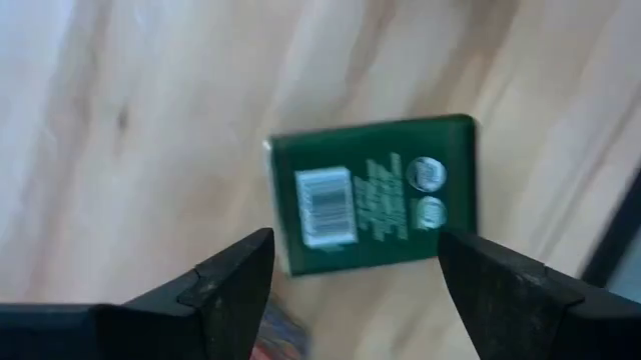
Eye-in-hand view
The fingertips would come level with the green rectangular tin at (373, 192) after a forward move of 20 millimetres.
